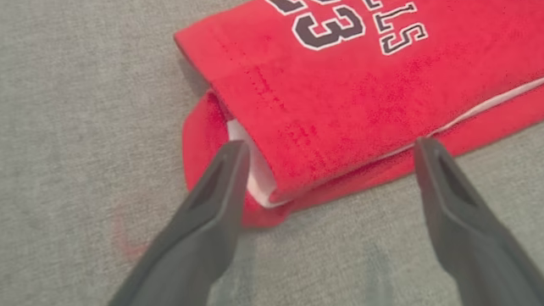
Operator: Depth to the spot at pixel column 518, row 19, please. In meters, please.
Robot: 0.175 m
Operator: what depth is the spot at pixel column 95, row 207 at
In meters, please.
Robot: 0.152 m
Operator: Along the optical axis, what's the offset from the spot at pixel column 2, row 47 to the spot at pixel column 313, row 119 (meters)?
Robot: -0.038 m
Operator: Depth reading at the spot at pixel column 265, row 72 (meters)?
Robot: 0.145 m
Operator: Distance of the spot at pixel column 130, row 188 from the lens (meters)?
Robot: 0.154 m
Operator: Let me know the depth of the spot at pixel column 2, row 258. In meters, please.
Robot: 0.144 m
